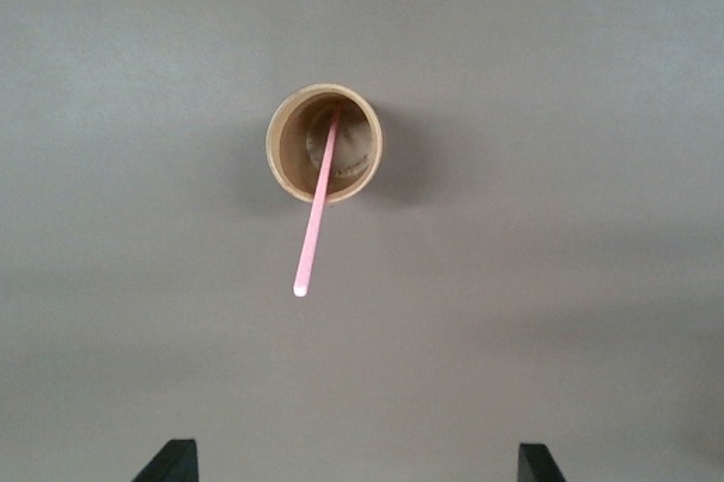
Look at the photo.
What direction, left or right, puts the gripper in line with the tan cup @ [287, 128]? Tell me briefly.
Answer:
left
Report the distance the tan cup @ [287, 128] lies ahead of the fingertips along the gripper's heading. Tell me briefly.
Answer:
About 25.1 cm, forward only.
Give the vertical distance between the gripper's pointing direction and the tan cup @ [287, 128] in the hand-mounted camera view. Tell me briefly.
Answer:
Around 12.5 cm up, I think.
